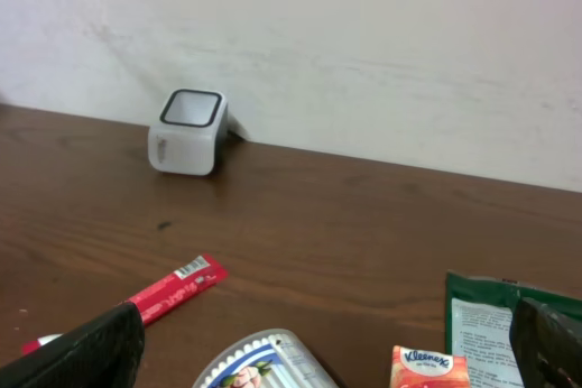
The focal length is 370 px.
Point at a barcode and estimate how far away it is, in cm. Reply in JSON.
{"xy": [197, 264], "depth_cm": 33.9}
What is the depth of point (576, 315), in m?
0.33
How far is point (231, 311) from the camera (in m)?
0.31
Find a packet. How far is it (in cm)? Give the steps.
Location: (430, 375)
Edge pixels: (391, 374), (467, 374)
Apparent size = 467 - 391 = 76 px
Physical size ≈ 4.9 cm
Depth = focal length · physical size / apparent size = 370 · 4.9 / 76 = 23.9 cm
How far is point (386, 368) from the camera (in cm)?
28.0
